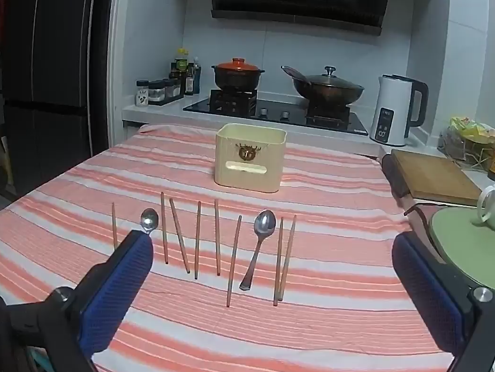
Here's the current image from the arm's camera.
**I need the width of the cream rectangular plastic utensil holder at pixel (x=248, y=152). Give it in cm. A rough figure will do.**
16 centimetres

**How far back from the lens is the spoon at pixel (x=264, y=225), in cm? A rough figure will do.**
53 centimetres

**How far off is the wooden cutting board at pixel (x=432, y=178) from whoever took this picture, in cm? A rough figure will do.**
66 centimetres

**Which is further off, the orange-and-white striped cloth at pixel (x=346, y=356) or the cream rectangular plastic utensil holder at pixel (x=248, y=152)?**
the cream rectangular plastic utensil holder

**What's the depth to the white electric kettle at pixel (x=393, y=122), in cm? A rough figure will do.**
95 centimetres

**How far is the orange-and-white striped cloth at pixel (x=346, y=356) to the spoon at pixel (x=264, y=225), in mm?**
294 millimetres

